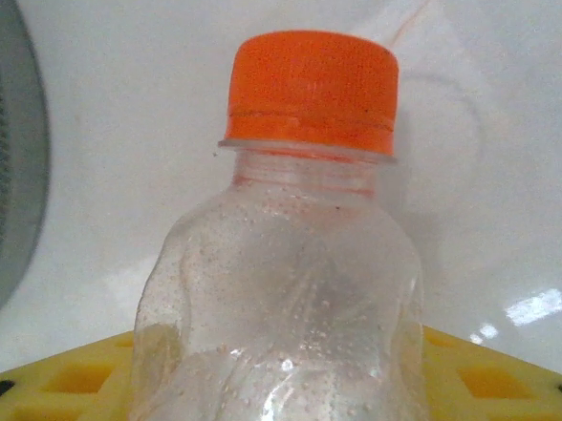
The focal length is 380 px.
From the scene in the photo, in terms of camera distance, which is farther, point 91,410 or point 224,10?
point 224,10

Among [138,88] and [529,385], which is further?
[138,88]

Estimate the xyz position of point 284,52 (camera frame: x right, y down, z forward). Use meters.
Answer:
(0.001, -0.028, 0.067)

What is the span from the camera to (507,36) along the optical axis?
10.5cm

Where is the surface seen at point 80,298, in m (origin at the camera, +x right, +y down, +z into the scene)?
(-0.080, 0.035, 0.148)

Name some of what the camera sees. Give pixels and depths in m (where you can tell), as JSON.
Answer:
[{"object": "crumpled clear bottle", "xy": [284, 305]}, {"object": "orange cap", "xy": [313, 90], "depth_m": 0.065}]

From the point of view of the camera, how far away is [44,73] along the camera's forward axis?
135 millimetres

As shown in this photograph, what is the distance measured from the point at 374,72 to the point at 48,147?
126 mm

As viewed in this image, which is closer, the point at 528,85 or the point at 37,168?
the point at 528,85

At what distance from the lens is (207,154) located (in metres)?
0.13

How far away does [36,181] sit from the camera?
138 mm

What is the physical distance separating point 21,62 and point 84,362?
0.12 metres

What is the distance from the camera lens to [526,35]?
10.4cm

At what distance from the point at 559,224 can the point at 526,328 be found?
3.4cm

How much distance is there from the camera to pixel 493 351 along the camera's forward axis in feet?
0.25

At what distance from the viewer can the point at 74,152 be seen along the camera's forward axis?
5.44 inches

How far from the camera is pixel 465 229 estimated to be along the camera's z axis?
0.380 feet

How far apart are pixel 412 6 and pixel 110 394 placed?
121 millimetres
